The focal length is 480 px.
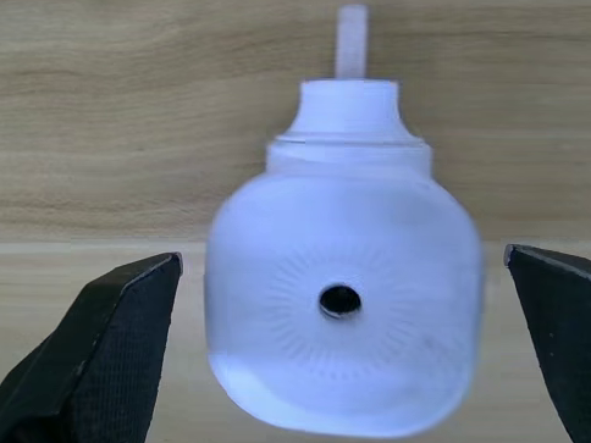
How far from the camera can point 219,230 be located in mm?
92

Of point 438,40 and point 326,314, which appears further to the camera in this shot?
point 438,40

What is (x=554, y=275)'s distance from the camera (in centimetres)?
8.2

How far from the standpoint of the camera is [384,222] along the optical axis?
0.083 metres

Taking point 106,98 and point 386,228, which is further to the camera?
point 106,98

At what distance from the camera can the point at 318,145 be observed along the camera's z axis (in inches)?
3.55

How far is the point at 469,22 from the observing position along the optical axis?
11.9 centimetres

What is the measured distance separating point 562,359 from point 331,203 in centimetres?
4.8

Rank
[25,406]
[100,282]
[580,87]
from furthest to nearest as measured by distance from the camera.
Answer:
[580,87]
[100,282]
[25,406]

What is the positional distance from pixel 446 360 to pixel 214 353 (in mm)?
46

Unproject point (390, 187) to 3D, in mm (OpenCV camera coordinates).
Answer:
(17, -6, 86)

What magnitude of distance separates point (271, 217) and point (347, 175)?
16 mm

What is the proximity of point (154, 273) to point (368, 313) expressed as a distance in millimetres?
41

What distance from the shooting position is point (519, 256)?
9.4 centimetres

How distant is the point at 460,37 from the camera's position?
12.0cm

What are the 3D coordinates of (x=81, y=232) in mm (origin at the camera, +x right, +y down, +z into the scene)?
(-66, 4, 147)

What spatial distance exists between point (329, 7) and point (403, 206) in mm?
66

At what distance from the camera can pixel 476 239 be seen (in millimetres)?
89

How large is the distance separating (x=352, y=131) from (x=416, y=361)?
0.047m

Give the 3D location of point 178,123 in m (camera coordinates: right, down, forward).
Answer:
(-0.033, -0.028, 0.136)

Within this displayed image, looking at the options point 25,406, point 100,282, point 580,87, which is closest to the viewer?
point 25,406

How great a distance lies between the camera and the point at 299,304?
89 mm
